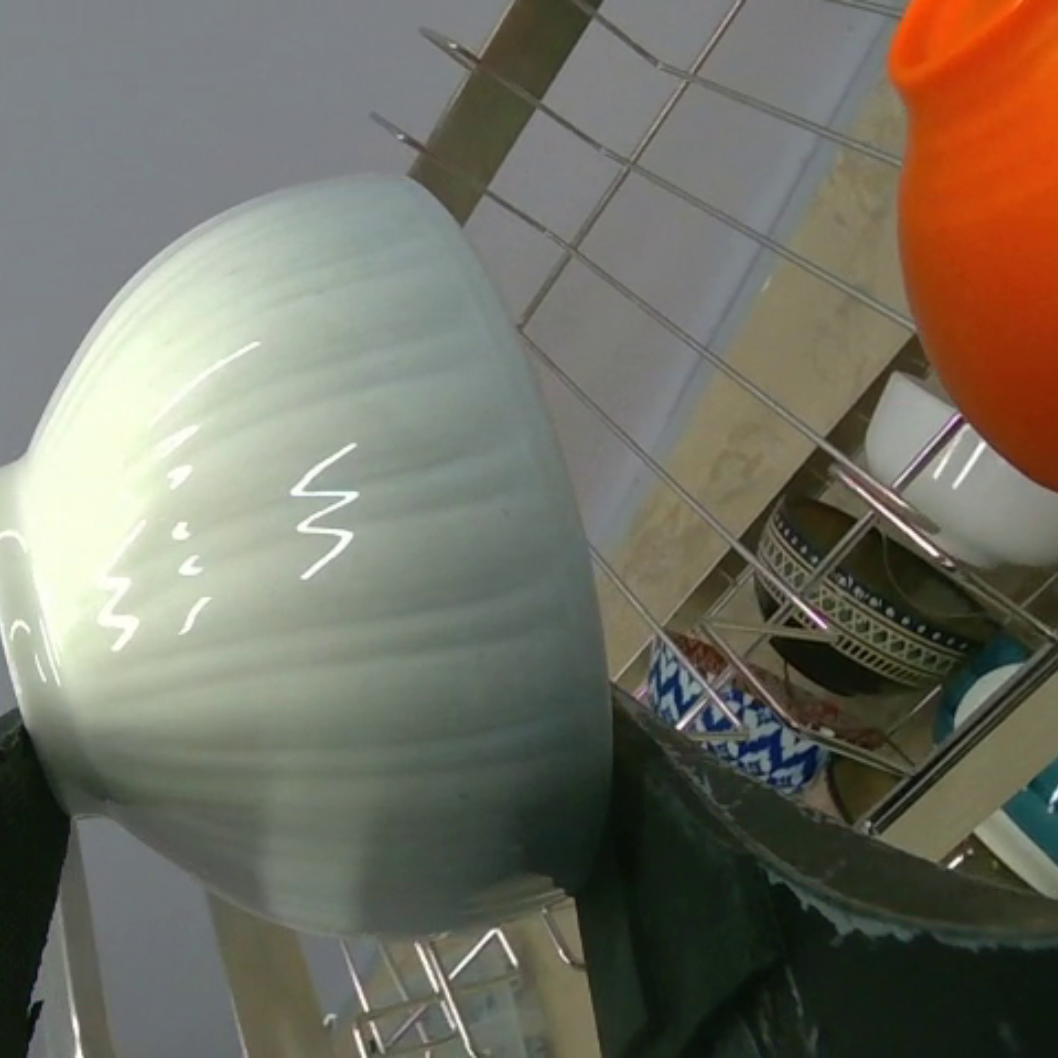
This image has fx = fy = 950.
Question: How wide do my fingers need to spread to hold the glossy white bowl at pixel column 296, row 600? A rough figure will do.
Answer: Approximately 0.07 metres.

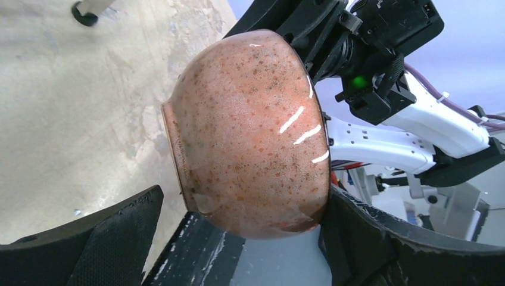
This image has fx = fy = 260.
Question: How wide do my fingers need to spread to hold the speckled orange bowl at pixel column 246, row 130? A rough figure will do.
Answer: Approximately 0.07 metres.

